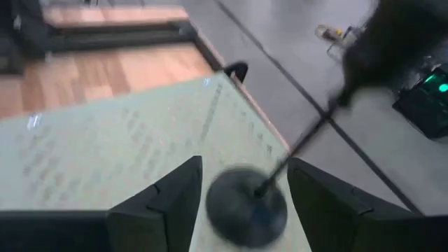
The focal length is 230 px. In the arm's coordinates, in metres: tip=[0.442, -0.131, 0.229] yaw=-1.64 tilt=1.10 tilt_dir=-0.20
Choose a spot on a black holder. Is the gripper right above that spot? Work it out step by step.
Black holder: at (246, 205)
Spot straight below the gripper: (210, 224)
Error right in the image ≈ 0.025 m
Error up in the image ≈ 0.012 m
Image right, in the arm's axes = (cos(yaw), sin(yaw)) = (cos(-1.64), sin(-1.64)) = (-0.069, -0.998)
Image up, in the arm's axes = (-sin(yaw), cos(yaw)) = (0.998, -0.069)
Move = error right × image right + error up × image up = 0.025 × (-0.069, -0.998) + 0.012 × (0.998, -0.069) = (0.010, -0.026) m
Goal = tip + move = (0.442, -0.131) + (0.010, -0.026) = (0.452, -0.157) m
Length of the move = √(0.010² + (-0.026)²) = 0.028 m
Lined up (within 0.02 m)? 0.028 ≥ 0.02, so no
